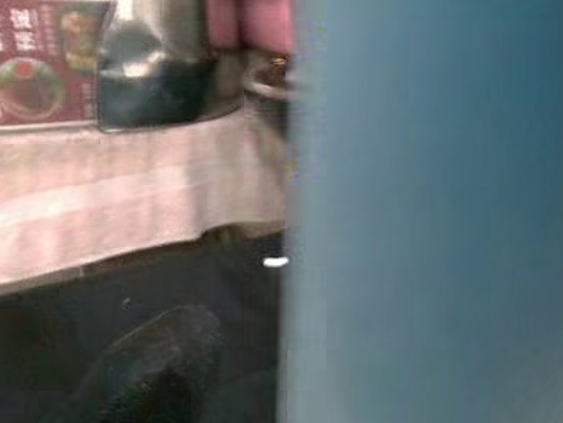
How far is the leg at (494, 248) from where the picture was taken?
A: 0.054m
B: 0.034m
A
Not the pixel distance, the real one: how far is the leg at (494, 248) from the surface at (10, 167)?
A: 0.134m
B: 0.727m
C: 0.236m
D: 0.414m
B
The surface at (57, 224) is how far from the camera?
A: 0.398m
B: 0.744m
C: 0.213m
B
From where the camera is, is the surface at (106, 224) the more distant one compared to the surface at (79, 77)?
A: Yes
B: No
A
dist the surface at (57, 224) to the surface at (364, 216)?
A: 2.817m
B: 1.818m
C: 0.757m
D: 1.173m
C
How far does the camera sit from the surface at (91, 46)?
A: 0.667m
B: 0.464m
A
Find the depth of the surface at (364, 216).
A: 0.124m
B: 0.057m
B
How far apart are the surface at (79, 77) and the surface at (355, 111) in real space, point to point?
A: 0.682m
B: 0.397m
A
